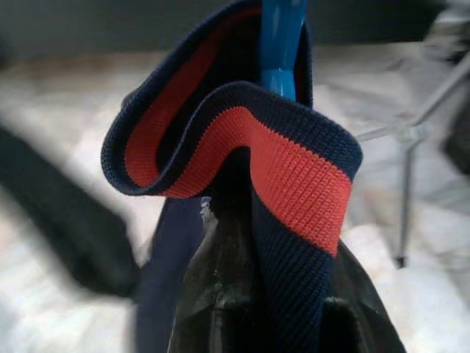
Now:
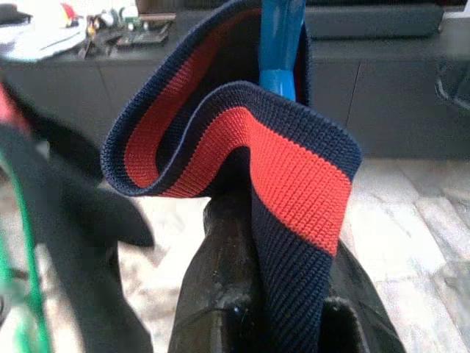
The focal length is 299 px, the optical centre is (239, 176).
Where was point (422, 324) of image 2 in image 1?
hidden
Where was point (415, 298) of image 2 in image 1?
hidden
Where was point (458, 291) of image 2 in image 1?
hidden
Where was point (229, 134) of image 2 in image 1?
moved
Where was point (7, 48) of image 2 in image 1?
out of view
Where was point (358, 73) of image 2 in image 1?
out of view
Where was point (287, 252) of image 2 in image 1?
on the gripper
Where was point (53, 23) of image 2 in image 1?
out of view
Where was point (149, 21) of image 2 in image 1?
out of view
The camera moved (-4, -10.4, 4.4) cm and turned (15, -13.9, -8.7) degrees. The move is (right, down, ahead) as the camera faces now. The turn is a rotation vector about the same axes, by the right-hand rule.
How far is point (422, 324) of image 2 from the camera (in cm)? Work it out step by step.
Match in image 1: hidden, so can't triangulate
Depth by eye ≈ 82.2 cm
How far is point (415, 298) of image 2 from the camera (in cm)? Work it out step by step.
Match in image 1: hidden, so can't triangulate
Depth by eye ≈ 87.4 cm
